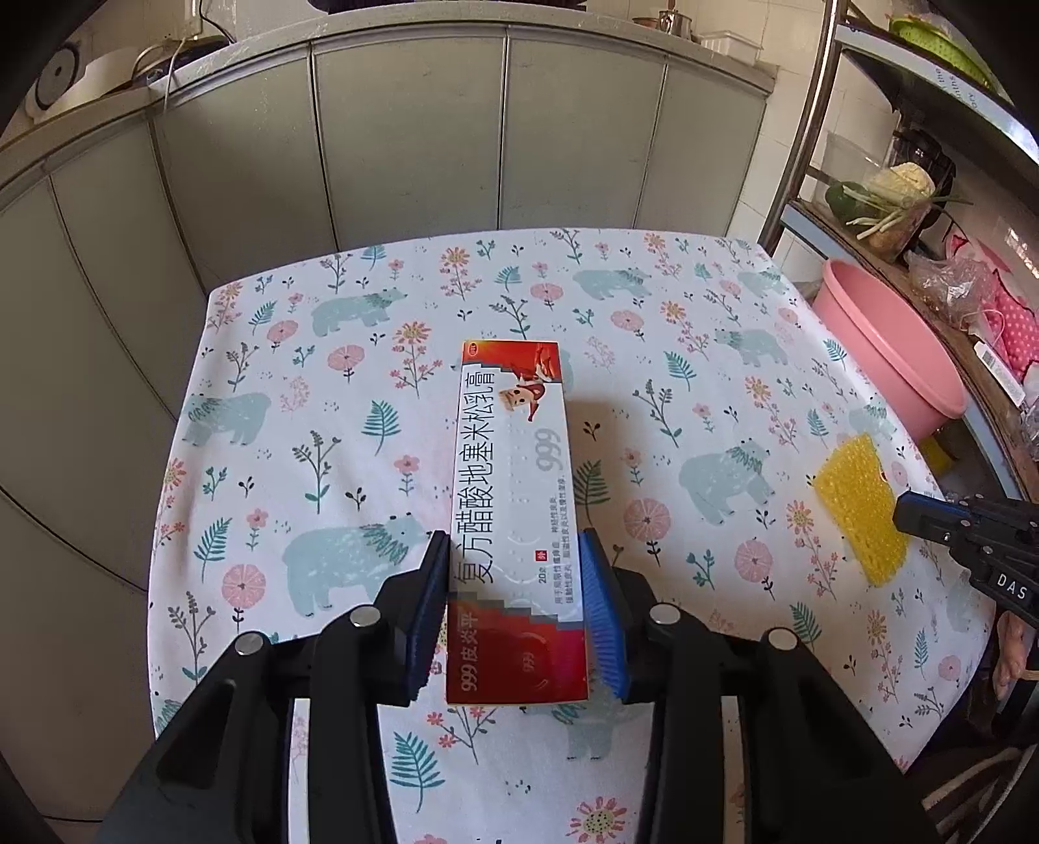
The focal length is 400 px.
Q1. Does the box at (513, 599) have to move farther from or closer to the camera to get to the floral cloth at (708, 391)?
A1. Farther

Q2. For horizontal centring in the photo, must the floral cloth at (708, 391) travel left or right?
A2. Left

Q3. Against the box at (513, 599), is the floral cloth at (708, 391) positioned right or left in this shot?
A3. Right

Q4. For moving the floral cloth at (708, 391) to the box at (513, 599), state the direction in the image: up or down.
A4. Down

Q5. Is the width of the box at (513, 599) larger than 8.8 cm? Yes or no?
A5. No

